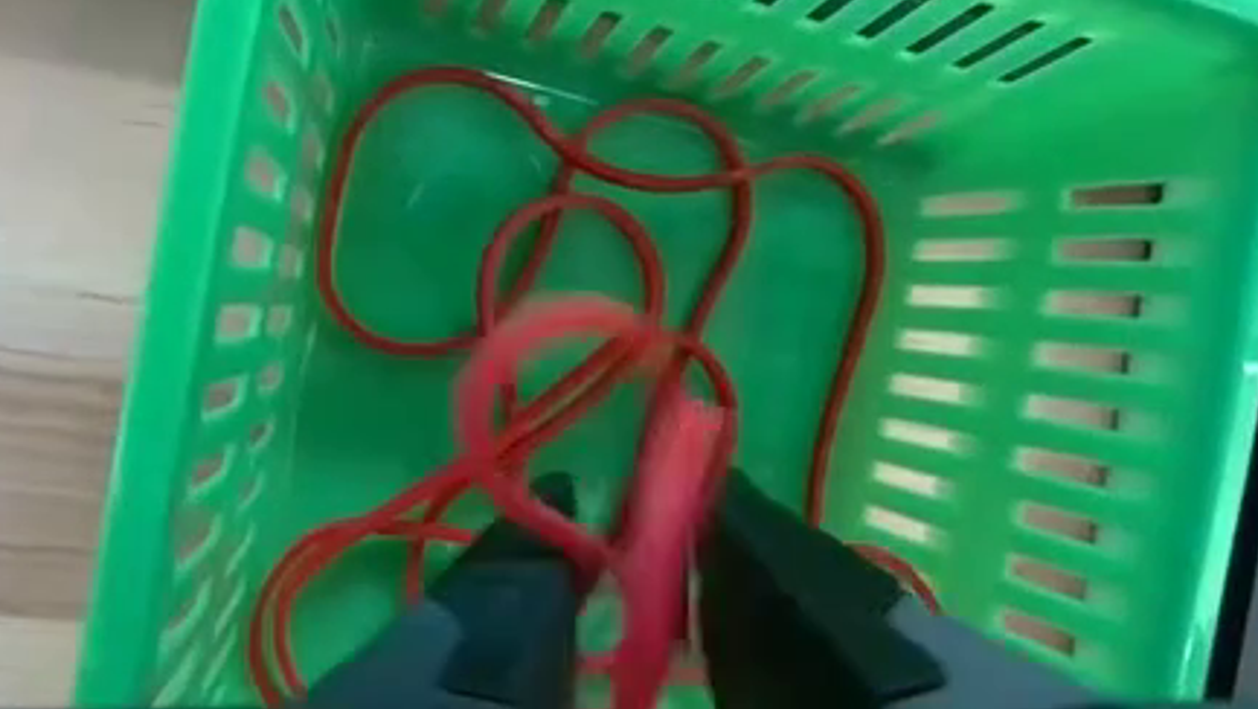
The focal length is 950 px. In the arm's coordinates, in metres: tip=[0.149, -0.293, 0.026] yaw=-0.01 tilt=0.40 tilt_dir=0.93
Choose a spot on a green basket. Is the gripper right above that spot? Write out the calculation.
Green basket: at (774, 262)
Going straight down, the gripper lands at: (579, 467)
Offset right in the picture: about 0.031 m
Offset up in the picture: about 0.030 m
Picture right, in the arm's axes = (cos(yaw), sin(yaw)) = (cos(-0.01), sin(-0.01)) = (1.000, -0.010)
Picture up, in the arm's axes = (-sin(yaw), cos(yaw)) = (0.010, 1.000)
Move = offset right * picture right + offset up * picture up = 0.031 * (1.000, -0.010) + 0.030 * (0.010, 1.000) = (0.031, 0.030) m
Target = tip + move = (0.149, -0.293) + (0.031, 0.030) = (0.180, -0.263) m
Distance to move = sqrt(0.031^2 + 0.030^2) = 0.043 m
Lined up (within 0.02 m)? 0.043 >= 0.02, so no
